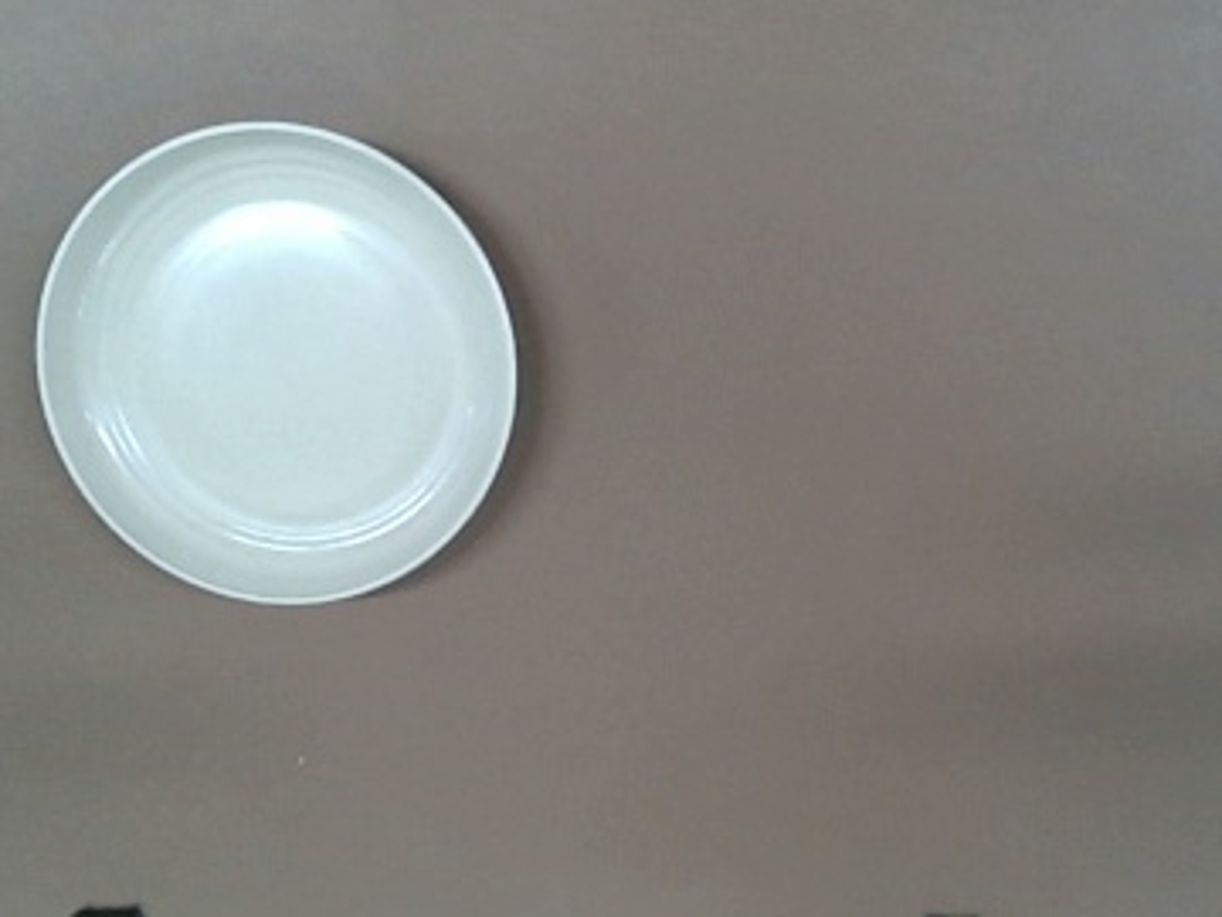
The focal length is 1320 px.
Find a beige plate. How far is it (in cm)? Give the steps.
Position in the image: (280, 361)
Edges: (35, 363), (517, 363)
Span in the image = 517 - 35 = 482 px
Physical span ≈ 20.0 cm
Distance = focal length × physical span / span in the image = 1320 × 20.0 / 482 = 54.8 cm
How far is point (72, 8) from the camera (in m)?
0.532
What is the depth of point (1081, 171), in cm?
52.9
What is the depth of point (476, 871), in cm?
60.6
